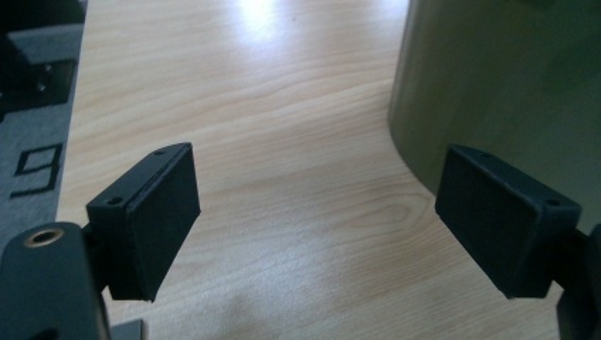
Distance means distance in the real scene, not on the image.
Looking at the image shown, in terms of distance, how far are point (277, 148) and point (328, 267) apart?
77 millimetres

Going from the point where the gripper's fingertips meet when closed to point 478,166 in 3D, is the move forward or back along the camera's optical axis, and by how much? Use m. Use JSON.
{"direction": "back", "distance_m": 0.022}

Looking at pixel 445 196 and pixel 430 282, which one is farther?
pixel 430 282

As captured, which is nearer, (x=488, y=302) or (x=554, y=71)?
(x=554, y=71)

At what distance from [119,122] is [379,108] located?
170mm

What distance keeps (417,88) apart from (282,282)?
0.368 feet

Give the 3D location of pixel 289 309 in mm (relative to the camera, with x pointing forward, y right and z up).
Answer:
(129, -4, -59)

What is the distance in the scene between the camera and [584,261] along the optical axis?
62mm

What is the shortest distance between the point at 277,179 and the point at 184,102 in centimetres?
9.2

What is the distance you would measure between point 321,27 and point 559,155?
0.223 m

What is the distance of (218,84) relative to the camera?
0.727ft

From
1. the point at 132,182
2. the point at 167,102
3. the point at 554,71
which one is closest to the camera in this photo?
the point at 132,182

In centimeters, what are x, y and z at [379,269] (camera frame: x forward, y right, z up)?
(14.0, 3.6, -4.5)

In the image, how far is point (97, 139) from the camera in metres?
0.188

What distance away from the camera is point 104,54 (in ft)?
0.805

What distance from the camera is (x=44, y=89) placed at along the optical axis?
1.285m

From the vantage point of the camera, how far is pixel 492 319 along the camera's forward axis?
0.417ft

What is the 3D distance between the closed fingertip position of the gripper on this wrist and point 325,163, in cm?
7.0

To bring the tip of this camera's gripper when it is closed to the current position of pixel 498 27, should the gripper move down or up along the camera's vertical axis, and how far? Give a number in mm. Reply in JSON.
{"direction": "up", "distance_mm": 45}

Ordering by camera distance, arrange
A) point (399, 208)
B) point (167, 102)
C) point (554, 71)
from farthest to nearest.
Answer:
point (167, 102) → point (399, 208) → point (554, 71)

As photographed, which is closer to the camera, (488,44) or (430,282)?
(488,44)

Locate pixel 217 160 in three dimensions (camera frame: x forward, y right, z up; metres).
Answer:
(0.178, -0.048, 0.005)

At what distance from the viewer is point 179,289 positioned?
0.133 m

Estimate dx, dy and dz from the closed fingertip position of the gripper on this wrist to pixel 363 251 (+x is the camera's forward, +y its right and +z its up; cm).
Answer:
(3.7, 2.5, -4.3)

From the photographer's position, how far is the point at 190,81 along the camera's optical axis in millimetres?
224

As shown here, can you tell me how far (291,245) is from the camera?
0.479ft

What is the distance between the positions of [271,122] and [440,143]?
4.00 inches
